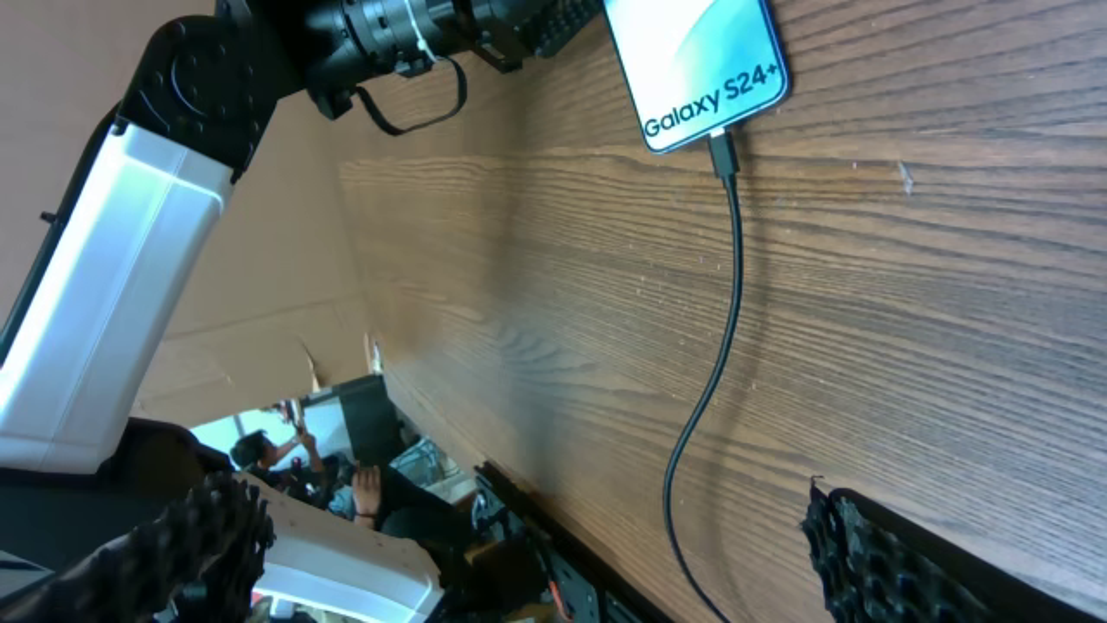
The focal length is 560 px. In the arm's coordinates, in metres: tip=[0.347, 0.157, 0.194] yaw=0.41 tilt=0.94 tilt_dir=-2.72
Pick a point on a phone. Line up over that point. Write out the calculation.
Phone: pixel (697, 45)
Going straight down, the gripper lands at: (1002, 267)
Offset right in the picture ≈ -0.148 m
Offset up in the picture ≈ 0.073 m
Picture right, in the arm's axes = (cos(yaw), sin(yaw)) = (cos(0.41), sin(0.41)) = (0.917, 0.399)
Picture up, in the arm's axes = (-sin(yaw), cos(yaw)) = (-0.399, 0.917)
Move = offset right × picture right + offset up × picture up = -0.148 × (0.917, 0.399) + 0.073 × (-0.399, 0.917) = (-0.165, 0.008) m
New position = tip + move = (0.347, 0.157) + (-0.165, 0.008) = (0.182, 0.165) m
Distance to move = √((-0.165)² + 0.008²) = 0.165 m
Lined up already (within 0.02 m)? 0.165 ≥ 0.02, so no
